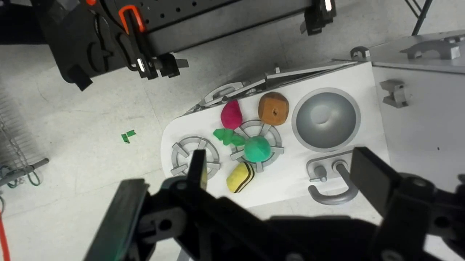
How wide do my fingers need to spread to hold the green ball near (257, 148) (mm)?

roughly 67 millimeters

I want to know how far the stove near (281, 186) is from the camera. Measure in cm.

About 71.4 centimeters.

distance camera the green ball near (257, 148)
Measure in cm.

The green ball near (257, 148) sits about 63.6 centimeters away.

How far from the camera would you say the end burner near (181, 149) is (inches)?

That's 28.5 inches.

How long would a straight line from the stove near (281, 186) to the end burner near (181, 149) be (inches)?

approx 11.3 inches

